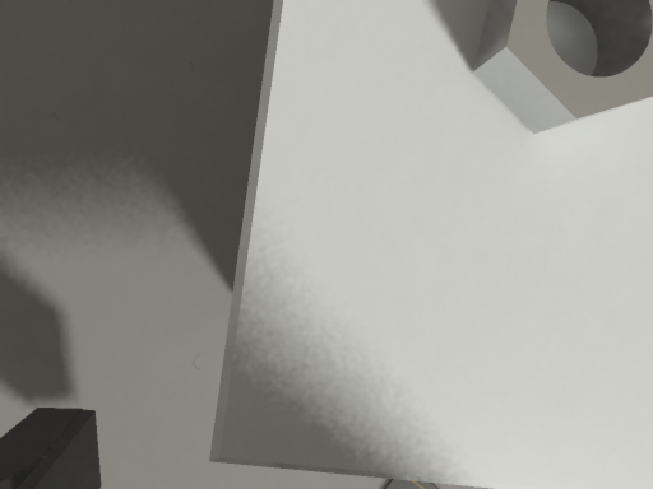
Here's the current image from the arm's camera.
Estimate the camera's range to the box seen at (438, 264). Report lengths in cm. Approx. 5 centimeters
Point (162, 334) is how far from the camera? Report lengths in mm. Approx. 121 millimeters
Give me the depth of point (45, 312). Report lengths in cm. Approx. 12 centimeters
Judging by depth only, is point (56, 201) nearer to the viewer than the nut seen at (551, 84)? No
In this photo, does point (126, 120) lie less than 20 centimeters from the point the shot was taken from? Yes
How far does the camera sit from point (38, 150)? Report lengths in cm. Approx. 12 centimeters
